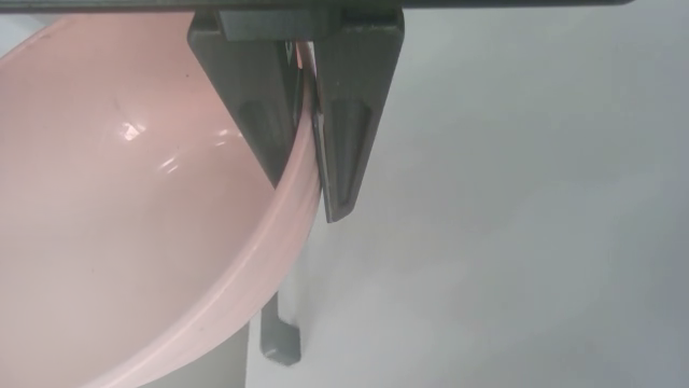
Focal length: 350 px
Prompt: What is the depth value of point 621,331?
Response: 4.3in.

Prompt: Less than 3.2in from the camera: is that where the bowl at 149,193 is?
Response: No.

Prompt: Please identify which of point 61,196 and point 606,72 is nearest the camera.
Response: Point 61,196.

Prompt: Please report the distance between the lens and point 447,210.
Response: 6.9in.

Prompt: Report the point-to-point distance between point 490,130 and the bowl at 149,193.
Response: 6.7in.

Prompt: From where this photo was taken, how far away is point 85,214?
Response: 5.6in.

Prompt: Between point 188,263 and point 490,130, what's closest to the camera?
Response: Point 188,263.

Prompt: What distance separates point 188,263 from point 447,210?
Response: 4.7in.

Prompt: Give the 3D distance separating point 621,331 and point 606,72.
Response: 4.8in.

